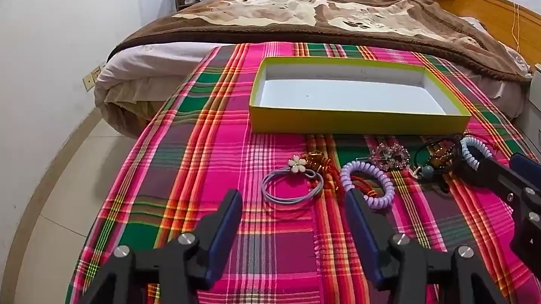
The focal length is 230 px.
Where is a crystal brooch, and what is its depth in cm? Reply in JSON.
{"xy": [390, 156], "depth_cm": 22.1}
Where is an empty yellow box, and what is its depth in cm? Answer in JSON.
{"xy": [355, 122], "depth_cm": 24.1}
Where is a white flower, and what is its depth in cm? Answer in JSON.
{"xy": [291, 185], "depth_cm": 20.2}
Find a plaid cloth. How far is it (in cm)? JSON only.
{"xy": [257, 251], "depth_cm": 15.3}
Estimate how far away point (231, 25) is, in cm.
80.5
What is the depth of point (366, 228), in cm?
8.4
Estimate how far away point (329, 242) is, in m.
0.160
